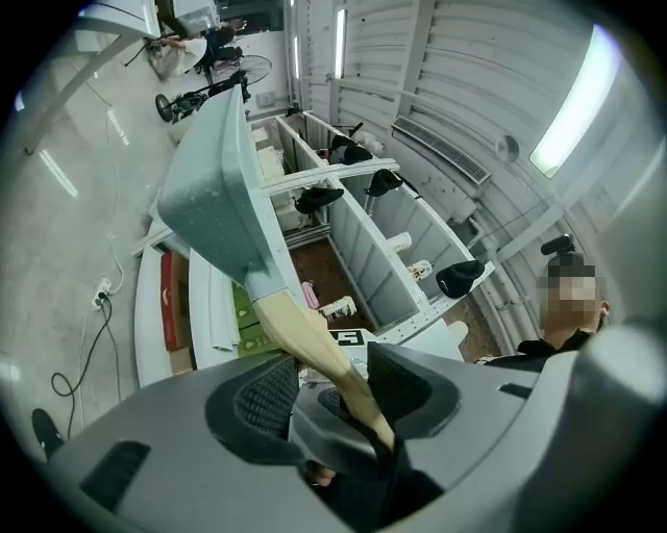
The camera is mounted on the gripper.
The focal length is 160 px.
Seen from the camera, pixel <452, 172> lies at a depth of 119 cm.
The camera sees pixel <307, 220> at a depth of 149 cm.
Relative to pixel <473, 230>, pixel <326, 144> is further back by 50 cm.
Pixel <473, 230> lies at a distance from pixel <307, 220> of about 163 cm.
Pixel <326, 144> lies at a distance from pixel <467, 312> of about 251 cm.
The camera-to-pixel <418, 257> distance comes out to 108 cm.
